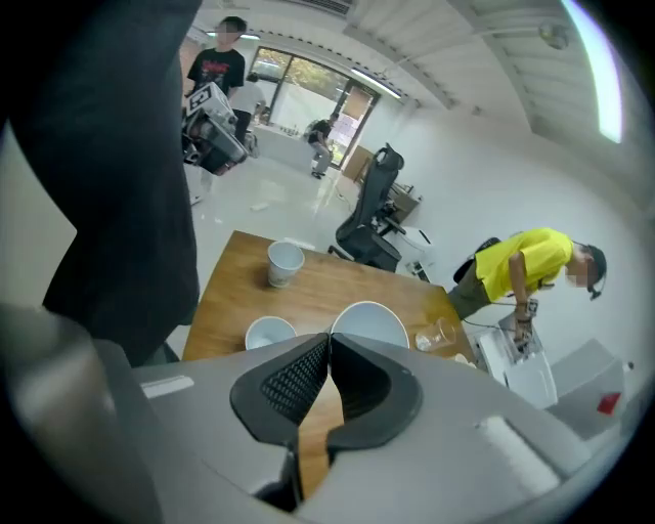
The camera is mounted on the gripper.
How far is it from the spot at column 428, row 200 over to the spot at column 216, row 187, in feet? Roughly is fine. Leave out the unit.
11
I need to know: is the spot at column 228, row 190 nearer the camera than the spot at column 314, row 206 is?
yep
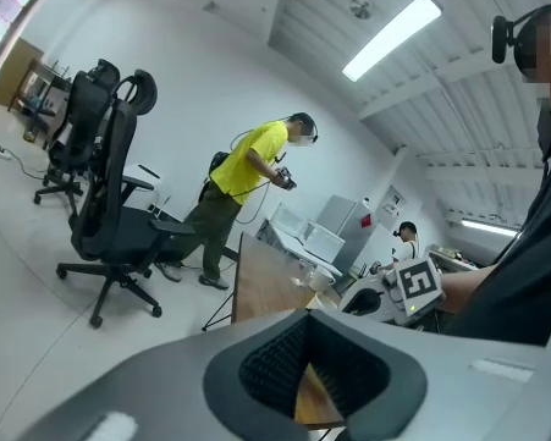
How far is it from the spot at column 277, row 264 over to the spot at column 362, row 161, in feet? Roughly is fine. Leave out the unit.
7
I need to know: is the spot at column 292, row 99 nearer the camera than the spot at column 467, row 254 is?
yep
